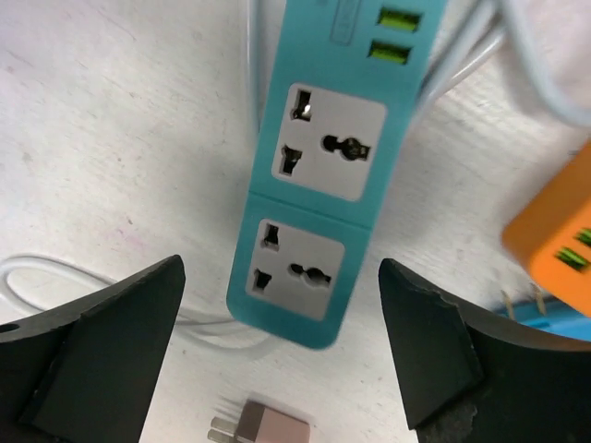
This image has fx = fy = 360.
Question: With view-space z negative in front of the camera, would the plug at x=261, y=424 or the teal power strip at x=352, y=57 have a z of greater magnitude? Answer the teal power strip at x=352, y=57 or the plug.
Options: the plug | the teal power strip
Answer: the plug

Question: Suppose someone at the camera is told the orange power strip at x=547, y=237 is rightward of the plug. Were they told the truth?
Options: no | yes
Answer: yes

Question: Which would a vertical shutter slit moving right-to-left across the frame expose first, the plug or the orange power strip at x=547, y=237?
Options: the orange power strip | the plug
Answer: the orange power strip

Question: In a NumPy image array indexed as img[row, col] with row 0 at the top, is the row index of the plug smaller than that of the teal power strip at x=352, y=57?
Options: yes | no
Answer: no

